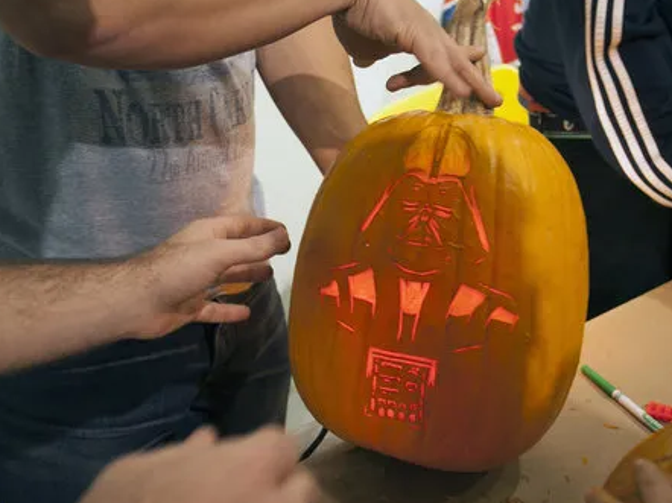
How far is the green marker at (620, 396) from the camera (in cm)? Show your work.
Opposite edges: (580, 366), (659, 430)
Actual size across the view ≈ 13.8 cm
Apparent size = √((659 − 580)² + (430 − 366)²) = 102 px
Focal length ≈ 760 px
Depth = focal length × actual size / apparent size = 760 × 13.8 / 102 = 102.8 cm
